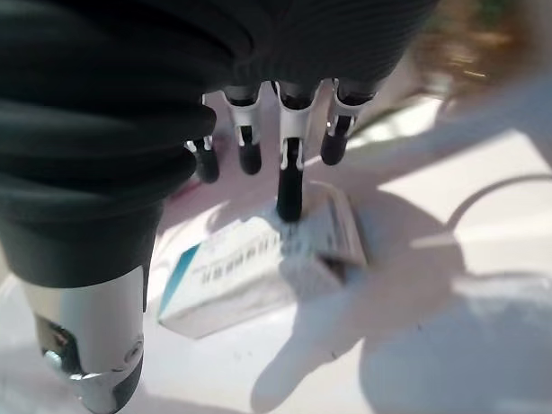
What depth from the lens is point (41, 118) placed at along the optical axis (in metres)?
0.032

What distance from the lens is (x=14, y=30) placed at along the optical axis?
0.027 meters

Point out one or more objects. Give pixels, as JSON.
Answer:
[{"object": "medicine box", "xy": [257, 265]}]

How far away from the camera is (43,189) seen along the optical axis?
0.037 metres

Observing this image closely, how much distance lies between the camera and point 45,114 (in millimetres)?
32

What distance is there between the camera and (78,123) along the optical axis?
0.110 feet
